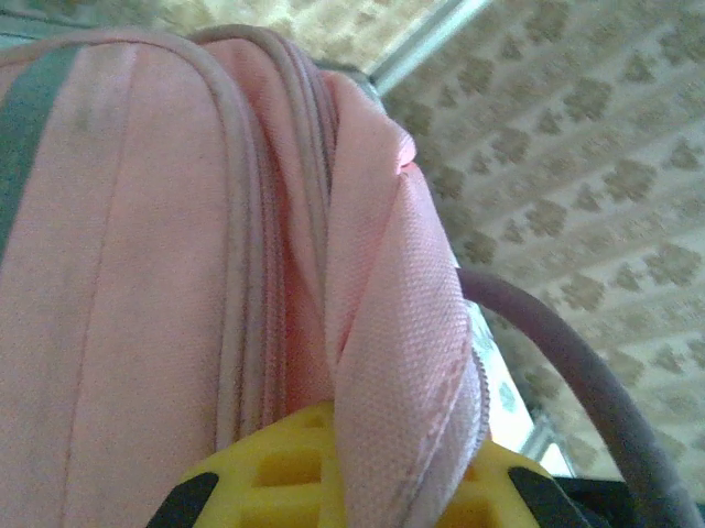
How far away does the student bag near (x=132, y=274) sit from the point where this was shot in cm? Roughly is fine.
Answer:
about 10 centimeters
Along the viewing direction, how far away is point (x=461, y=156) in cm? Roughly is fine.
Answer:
about 81 centimeters
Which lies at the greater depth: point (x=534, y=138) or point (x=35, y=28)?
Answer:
point (x=534, y=138)
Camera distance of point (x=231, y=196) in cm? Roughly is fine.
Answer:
about 11 centimeters
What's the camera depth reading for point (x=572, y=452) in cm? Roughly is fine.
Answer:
about 79 centimeters
